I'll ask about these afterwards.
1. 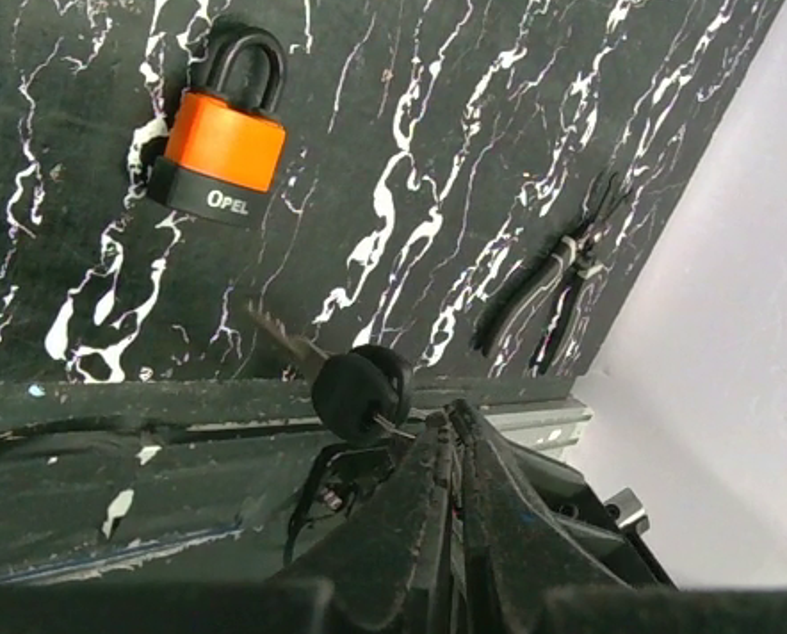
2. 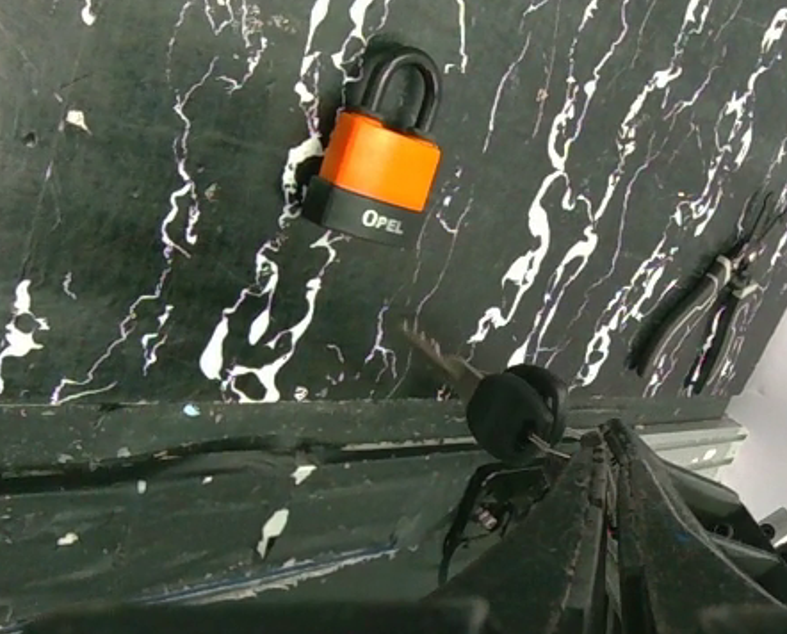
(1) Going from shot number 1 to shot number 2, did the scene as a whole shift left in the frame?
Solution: No
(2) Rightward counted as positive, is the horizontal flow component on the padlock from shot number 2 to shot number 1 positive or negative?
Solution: Negative
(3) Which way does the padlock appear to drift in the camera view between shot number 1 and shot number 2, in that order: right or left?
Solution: Right
